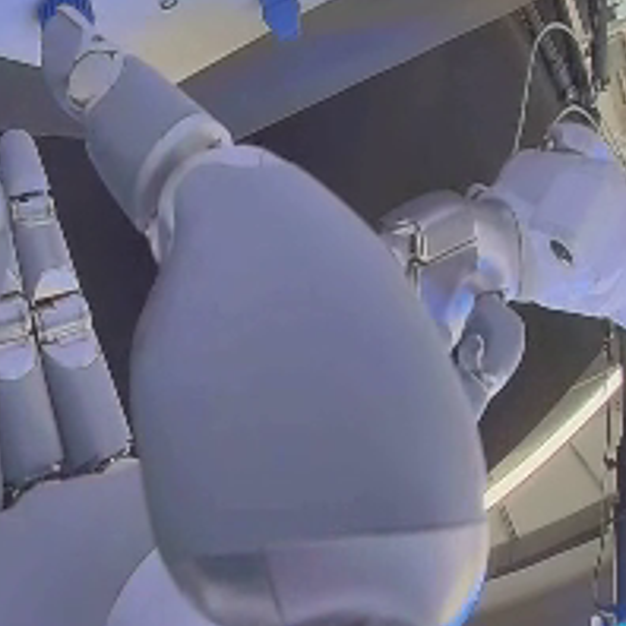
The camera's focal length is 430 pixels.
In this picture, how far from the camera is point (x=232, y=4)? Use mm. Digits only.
203
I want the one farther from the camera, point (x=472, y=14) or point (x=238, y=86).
point (x=472, y=14)
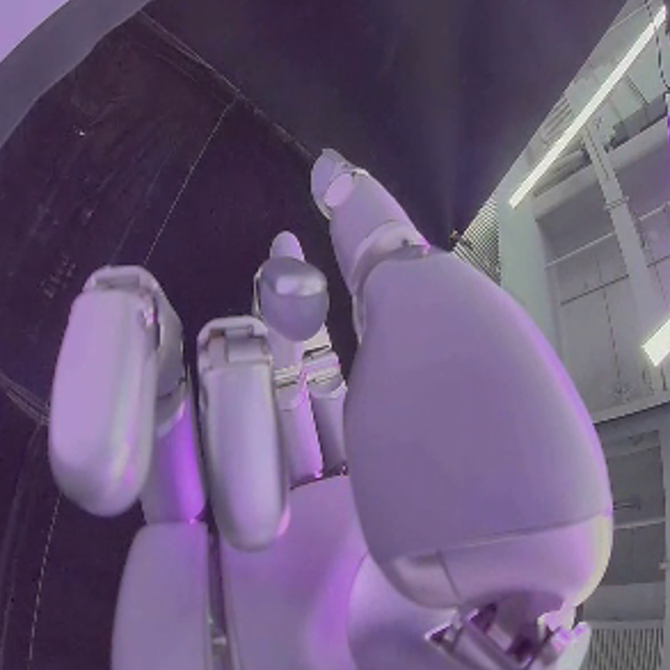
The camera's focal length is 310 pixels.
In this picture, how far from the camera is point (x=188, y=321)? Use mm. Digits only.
738
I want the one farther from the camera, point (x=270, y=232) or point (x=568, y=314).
point (x=568, y=314)
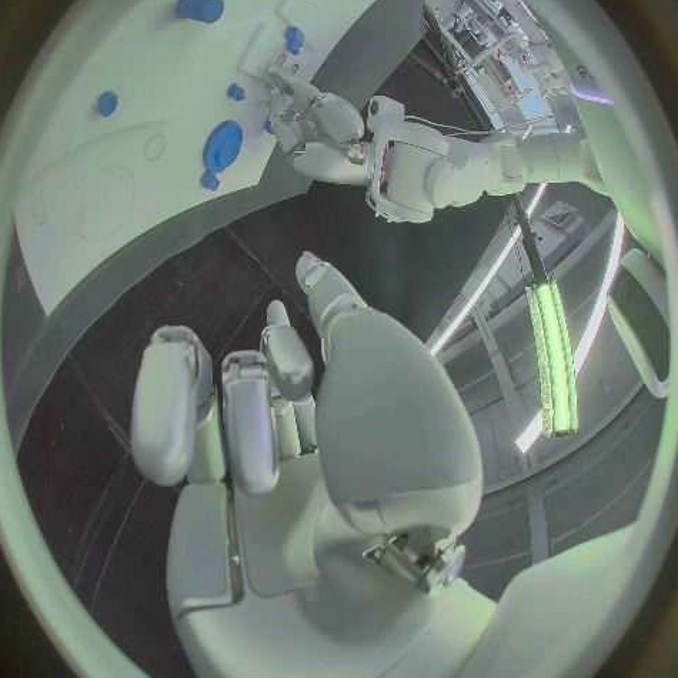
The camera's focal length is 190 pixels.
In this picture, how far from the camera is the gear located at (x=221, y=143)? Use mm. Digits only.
161
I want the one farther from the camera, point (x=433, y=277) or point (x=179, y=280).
point (x=433, y=277)
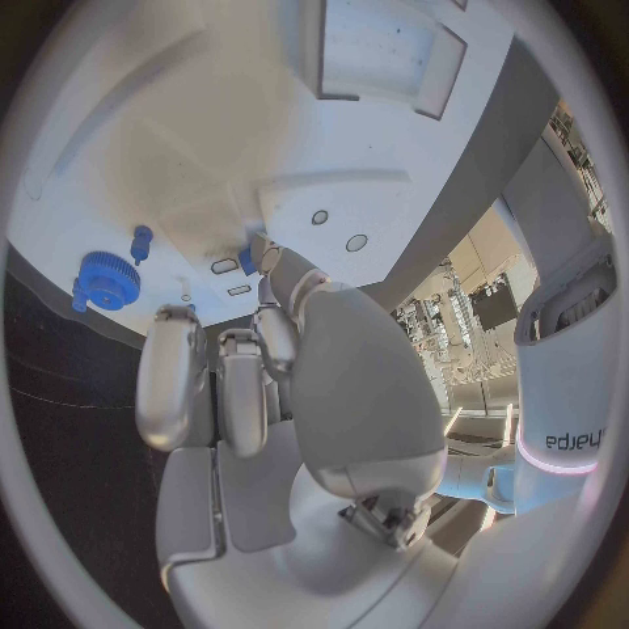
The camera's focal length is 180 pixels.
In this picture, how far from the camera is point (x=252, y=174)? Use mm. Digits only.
90
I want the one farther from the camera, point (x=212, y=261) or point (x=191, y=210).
point (x=212, y=261)
